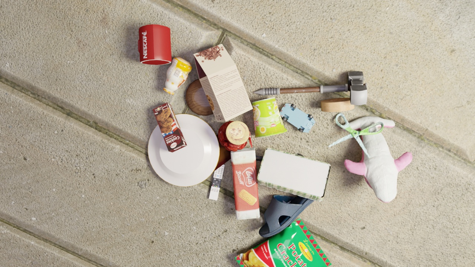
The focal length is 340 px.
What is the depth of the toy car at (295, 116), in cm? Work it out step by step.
Endpoints: (282, 107), (311, 127)
Physical size: about 11.0 cm
Size in pixels = sqrt((311 - 282)^2 + (127 - 107)^2) = 35 px
Distance from the camera = focal length * physical size / size in pixels = 340 * 11.0 / 35 = 106.9 cm
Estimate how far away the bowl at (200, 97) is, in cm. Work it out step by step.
Endpoints: (193, 81), (207, 115)
Physical size: about 11.3 cm
Size in pixels = sqrt((207 - 193)^2 + (115 - 81)^2) = 37 px
Distance from the camera = focal length * physical size / size in pixels = 340 * 11.3 / 37 = 103.8 cm
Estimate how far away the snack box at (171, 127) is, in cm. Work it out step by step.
Endpoints: (160, 105), (178, 149)
Physical size: about 14.5 cm
Size in pixels = sqrt((178 - 160)^2 + (149 - 105)^2) = 48 px
Distance from the camera = focal length * physical size / size in pixels = 340 * 14.5 / 48 = 102.7 cm
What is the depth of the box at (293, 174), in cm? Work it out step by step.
Endpoints: (260, 165), (327, 182)
Physical size: about 20.9 cm
Size in pixels = sqrt((327 - 260)^2 + (182 - 165)^2) = 69 px
Distance from the camera = focal length * physical size / size in pixels = 340 * 20.9 / 69 = 103.0 cm
